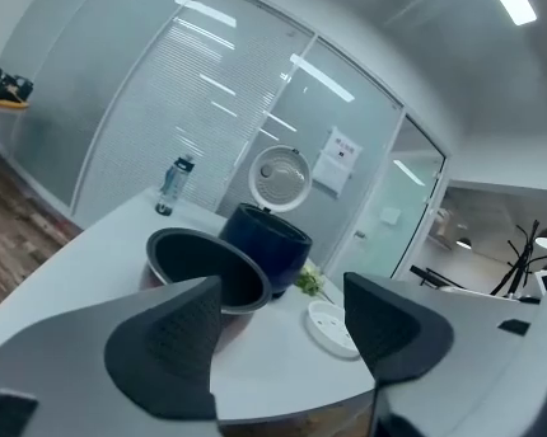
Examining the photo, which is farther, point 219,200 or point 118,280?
point 219,200

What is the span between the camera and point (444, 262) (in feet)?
13.085

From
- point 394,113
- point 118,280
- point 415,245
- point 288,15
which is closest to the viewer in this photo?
point 118,280

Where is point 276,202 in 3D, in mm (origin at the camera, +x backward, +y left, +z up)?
(-766, -12, 63)

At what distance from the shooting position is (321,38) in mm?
1145

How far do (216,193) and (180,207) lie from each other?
501 mm

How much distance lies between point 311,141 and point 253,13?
120.0cm

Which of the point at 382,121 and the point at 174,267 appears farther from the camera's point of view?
the point at 382,121

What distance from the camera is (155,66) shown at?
3.354ft

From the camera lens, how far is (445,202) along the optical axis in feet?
10.645

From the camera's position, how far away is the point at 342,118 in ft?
4.551

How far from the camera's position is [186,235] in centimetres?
39.4

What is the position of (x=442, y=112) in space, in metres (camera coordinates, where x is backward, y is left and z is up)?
(-1.518, -1.944, 1.137)

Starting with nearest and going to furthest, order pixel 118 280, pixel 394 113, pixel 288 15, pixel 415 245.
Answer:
1. pixel 118 280
2. pixel 288 15
3. pixel 394 113
4. pixel 415 245

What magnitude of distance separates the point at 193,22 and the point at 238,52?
1.537 ft

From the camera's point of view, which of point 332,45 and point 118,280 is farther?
point 332,45

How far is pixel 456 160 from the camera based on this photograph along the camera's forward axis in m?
1.710

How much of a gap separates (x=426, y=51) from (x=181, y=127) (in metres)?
2.591

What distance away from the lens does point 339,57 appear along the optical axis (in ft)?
4.031

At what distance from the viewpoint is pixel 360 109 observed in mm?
1390

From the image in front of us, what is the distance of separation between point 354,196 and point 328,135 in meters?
0.584

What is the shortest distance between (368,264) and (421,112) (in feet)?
6.229

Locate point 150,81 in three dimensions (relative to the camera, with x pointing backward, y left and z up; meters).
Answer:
(-1.053, 0.925, 0.950)
